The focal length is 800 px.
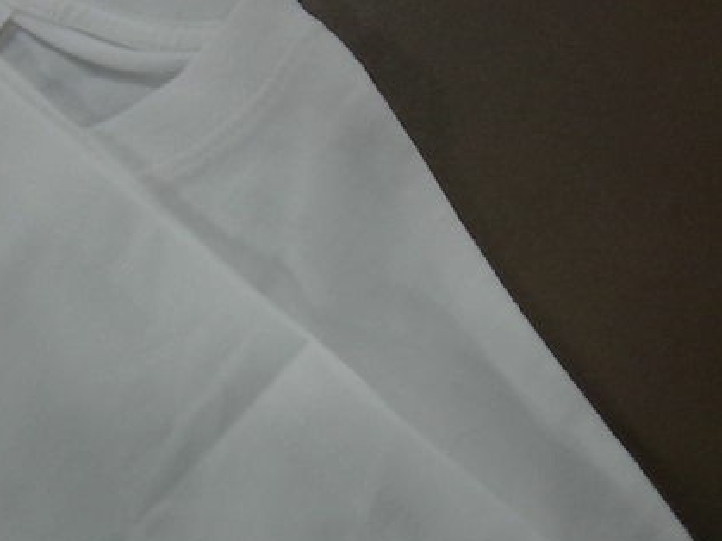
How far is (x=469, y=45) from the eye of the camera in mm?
209

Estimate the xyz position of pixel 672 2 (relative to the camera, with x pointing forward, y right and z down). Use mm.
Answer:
(201, 78, -67)

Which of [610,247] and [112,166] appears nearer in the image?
[610,247]

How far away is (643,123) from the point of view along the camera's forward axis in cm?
19.6

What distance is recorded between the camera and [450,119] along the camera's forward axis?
0.206 metres

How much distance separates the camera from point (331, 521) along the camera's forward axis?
7.44 inches

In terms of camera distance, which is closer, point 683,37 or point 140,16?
point 683,37

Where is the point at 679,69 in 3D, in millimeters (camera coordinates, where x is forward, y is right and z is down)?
(197, 78, -49)

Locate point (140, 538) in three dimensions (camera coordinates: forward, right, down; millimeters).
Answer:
(197, -55, 67)

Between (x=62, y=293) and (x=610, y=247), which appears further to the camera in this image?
(x=62, y=293)

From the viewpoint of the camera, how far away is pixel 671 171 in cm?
19.3

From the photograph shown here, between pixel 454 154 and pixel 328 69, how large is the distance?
0.133ft

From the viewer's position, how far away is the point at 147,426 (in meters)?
0.202

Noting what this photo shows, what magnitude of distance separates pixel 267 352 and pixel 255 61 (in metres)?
0.079

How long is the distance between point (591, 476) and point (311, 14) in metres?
0.139

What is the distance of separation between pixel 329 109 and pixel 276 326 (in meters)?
0.058

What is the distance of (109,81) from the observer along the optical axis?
0.734ft

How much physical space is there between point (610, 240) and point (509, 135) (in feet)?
0.119

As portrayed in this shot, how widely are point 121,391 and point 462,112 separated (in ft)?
0.374

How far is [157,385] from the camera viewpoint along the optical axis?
0.204m

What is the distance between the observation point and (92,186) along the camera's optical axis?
0.718 feet
